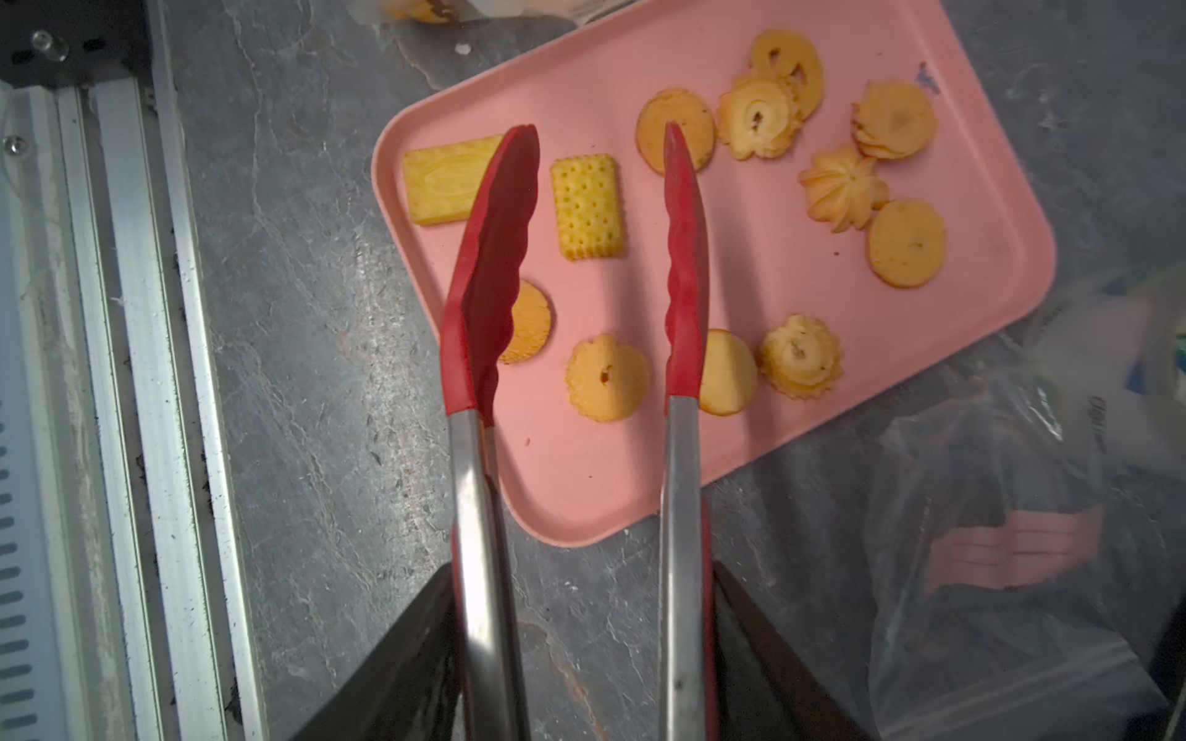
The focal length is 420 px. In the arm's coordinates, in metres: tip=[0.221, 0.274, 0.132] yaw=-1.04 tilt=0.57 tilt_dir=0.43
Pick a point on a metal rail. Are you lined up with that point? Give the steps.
Metal rail: at (121, 385)
Where the gripper would land: (571, 491)
Offset right in the picture: about -0.229 m
Offset up in the picture: about 0.048 m
Picture right, in the arm's axes = (cos(yaw), sin(yaw)) = (cos(-1.04), sin(-1.04)) = (0.506, -0.862)
Picture up, in the arm's axes = (-sin(yaw), cos(yaw)) = (0.862, 0.506)
Move = offset right * picture right + offset up * picture up = -0.229 * (0.506, -0.862) + 0.048 * (0.862, 0.506) = (-0.074, 0.222) m
Goal = tip + move = (0.221, 0.274) + (-0.074, 0.222) = (0.147, 0.496) m
Distance to move = sqrt((-0.074)^2 + 0.222^2) = 0.234 m
Lined up (within 0.02 m)? 0.234 >= 0.02, so no
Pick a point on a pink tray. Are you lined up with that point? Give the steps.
Pink tray: at (577, 488)
Where the gripper would land: (571, 491)
Offset right in the picture: about 0.003 m
Offset up in the picture: about 0.002 m
Picture right, in the arm's axes = (cos(yaw), sin(yaw)) = (cos(-1.04), sin(-1.04)) = (0.506, -0.862)
Picture up, in the arm's axes = (-sin(yaw), cos(yaw)) = (0.862, 0.506)
Move = offset right * picture right + offset up * picture up = 0.003 * (0.506, -0.862) + 0.002 * (0.862, 0.506) = (0.003, -0.002) m
Goal = tip + move = (0.221, 0.274) + (0.003, -0.002) = (0.224, 0.272) m
Distance to move = sqrt(0.003^2 + (-0.002)^2) = 0.004 m
Lined up (within 0.02 m)? 0.004 < 0.02, so yes
